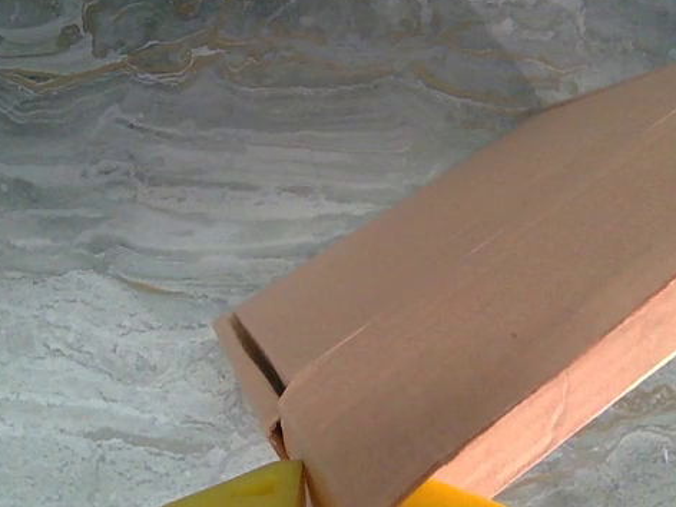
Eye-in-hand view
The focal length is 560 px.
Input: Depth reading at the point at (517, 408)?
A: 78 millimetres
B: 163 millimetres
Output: A: 78 millimetres
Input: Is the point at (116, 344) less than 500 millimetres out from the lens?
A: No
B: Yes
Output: B: Yes
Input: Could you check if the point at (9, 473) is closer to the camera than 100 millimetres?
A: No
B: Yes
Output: A: No
